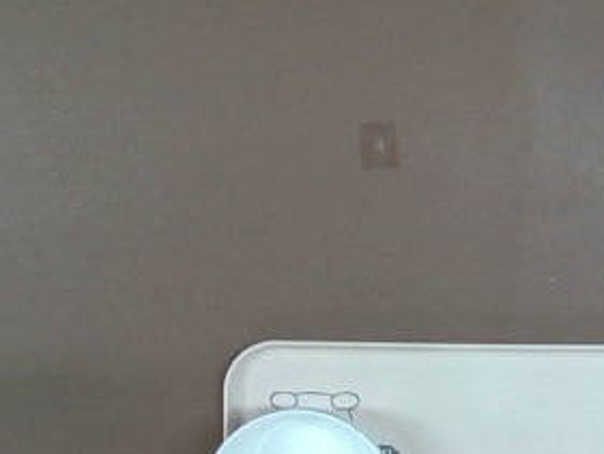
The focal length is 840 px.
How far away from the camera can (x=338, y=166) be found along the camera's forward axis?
21.87 inches

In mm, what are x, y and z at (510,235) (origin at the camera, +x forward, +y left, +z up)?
(545, -138, -6)

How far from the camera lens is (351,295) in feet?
1.810

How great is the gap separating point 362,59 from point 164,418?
270 mm

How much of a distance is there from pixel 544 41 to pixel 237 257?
0.803 ft

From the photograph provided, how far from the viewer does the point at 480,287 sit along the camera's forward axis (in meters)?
0.545

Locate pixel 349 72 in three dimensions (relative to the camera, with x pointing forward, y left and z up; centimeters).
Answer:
(55.7, -3.2, 9.9)

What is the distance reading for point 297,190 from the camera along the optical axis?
557mm

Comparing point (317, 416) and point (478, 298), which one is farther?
point (478, 298)

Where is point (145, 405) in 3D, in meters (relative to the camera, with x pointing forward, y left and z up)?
(0.560, 0.104, -0.120)

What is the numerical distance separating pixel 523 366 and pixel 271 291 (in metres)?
0.175

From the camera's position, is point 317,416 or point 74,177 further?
point 74,177

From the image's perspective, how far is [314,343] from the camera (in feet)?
1.808

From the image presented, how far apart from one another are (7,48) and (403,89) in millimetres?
256

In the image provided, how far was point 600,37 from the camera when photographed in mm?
545

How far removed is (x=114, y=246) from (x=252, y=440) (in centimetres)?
15.7

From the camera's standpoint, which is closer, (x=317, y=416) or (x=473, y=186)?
(x=317, y=416)

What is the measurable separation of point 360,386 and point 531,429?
0.120 meters

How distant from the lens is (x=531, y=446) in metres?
0.537

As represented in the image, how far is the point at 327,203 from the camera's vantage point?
55.5 cm

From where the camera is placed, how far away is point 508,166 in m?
0.547
